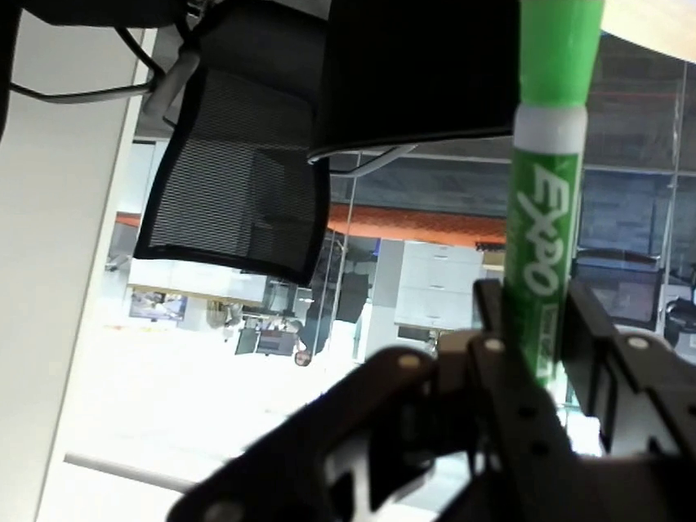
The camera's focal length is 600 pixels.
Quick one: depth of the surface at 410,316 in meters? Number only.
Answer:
4.92
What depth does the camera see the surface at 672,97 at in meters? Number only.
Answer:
2.49
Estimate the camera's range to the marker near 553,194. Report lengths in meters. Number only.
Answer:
0.13
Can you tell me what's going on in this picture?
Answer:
A black robotic gripper holds a green Expo marker in an office that appears upside down, with dark chairs and glass walls behind it.
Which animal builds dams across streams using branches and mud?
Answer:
The beaver
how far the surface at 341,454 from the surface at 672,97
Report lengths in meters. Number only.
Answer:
2.88
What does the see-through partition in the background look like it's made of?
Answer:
Glass
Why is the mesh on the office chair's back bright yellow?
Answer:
The mesh on the chair's back is actually black, not yellow.
